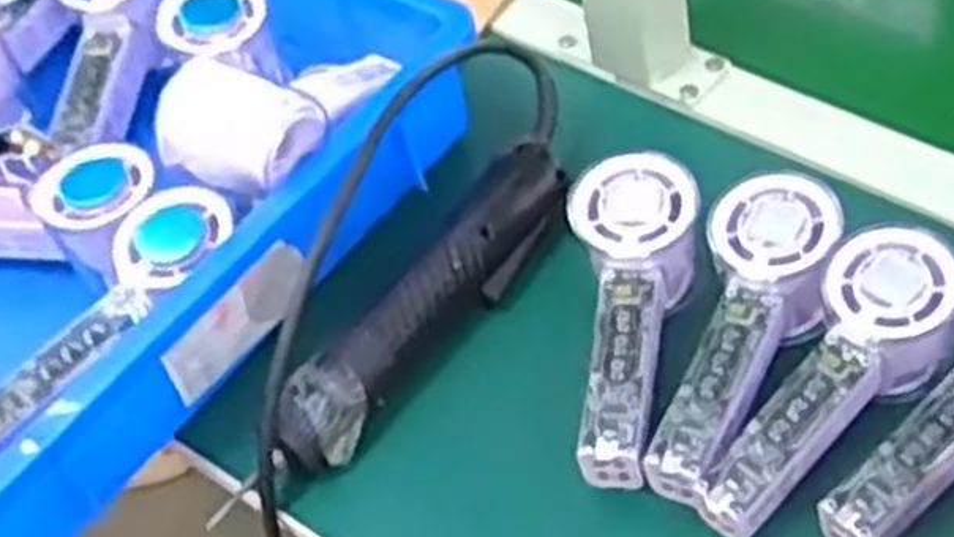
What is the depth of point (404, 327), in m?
0.567
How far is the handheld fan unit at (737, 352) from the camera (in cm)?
54.9
